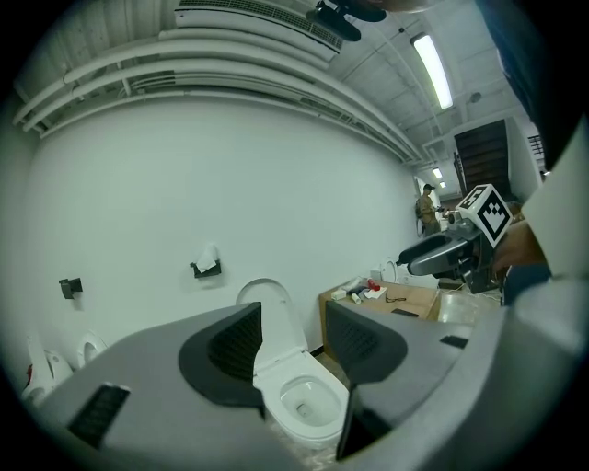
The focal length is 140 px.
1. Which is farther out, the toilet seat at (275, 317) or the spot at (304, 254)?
spot at (304, 254)
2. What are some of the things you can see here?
Toilets, wall-mounted paper holders, ceiling pipes, grippers, a person
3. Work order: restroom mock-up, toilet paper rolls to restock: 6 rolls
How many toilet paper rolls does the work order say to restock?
The work order says to restock 6 rolls.
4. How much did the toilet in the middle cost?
Can't tell from the photo
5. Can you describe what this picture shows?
A fisheye view past gripper jaws shows a white toilet with its lid up against a pale wall, with pipes overhead and a person in the background.
